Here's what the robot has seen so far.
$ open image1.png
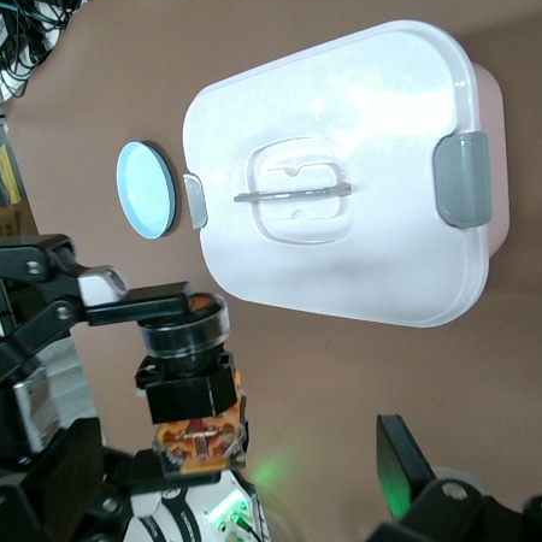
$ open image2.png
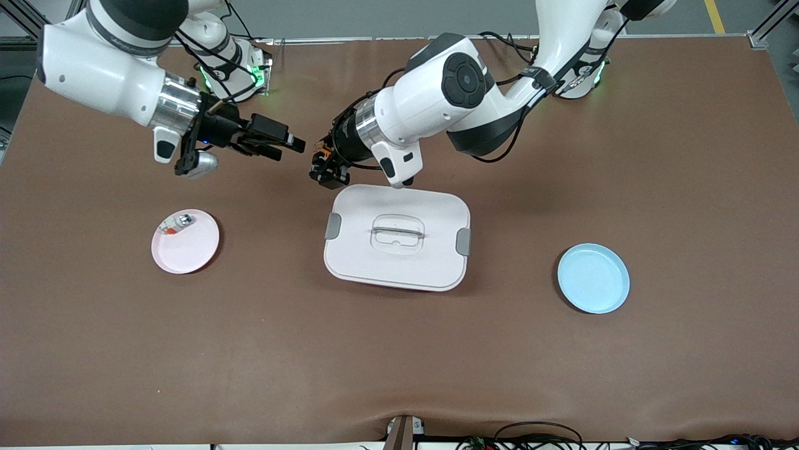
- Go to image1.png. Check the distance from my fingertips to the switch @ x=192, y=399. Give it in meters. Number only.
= 0.051
